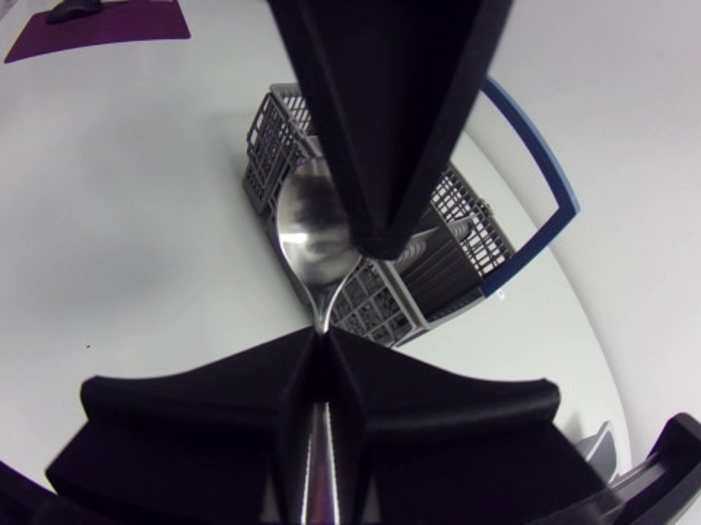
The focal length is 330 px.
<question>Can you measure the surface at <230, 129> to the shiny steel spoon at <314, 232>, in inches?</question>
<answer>about 12.7in</answer>
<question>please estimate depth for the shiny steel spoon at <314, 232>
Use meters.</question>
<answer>about 0.103m</answer>
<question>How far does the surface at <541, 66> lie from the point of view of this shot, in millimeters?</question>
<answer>about 501mm</answer>
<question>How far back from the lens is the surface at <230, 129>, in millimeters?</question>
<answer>about 356mm</answer>
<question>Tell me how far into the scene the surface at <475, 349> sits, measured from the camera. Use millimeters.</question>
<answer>about 358mm</answer>
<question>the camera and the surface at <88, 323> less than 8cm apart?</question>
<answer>no</answer>
